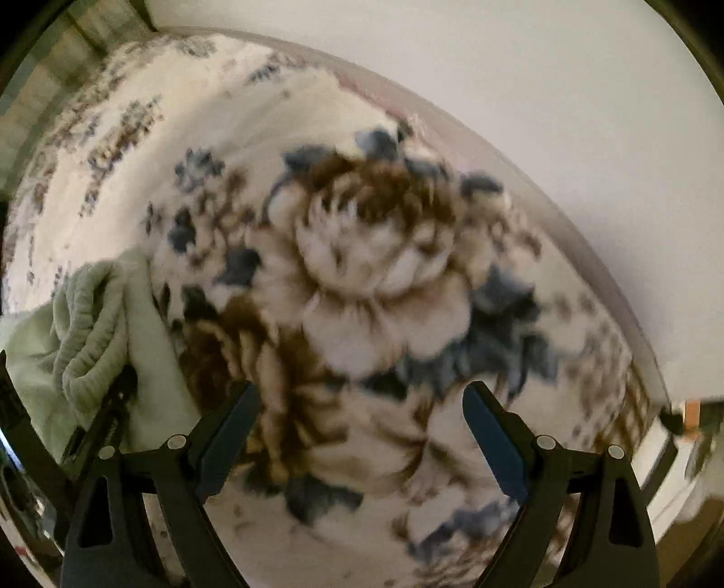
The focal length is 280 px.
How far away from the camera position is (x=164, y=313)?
19.4cm

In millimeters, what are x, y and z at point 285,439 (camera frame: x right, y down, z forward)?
(-55, 100, 173)

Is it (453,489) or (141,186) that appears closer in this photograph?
(453,489)

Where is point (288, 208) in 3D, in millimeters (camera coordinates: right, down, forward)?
(-56, -67, 197)

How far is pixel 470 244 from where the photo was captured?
18.7 cm

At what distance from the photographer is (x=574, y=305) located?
17.6 centimetres

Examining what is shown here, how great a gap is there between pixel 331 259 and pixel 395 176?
0.266 ft

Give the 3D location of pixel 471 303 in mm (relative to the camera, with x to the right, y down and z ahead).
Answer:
(74, 4, 183)

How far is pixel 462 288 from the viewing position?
18.4 cm

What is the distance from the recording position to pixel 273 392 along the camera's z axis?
0.18 metres

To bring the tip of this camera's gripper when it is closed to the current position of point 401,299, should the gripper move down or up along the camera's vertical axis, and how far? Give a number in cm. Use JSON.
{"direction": "up", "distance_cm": 3.5}

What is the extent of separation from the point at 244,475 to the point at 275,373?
93 millimetres

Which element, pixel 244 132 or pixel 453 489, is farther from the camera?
pixel 244 132

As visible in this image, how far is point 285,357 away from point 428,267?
114 mm

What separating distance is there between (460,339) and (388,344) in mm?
49

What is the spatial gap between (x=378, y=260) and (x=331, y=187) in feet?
0.22

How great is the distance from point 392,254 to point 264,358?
0.11m

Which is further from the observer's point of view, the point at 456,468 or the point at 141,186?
the point at 141,186

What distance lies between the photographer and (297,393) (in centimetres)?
17.8

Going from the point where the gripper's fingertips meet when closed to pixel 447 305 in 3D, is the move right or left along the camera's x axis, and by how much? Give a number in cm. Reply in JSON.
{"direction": "right", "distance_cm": 5.5}

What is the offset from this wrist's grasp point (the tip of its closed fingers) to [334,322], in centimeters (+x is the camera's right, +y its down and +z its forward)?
(-2.0, -2.0, 5.5)

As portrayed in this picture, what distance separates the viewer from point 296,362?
18.1 cm

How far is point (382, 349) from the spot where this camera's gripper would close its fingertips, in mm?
52

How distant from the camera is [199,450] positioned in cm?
6.3

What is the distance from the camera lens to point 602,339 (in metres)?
0.17
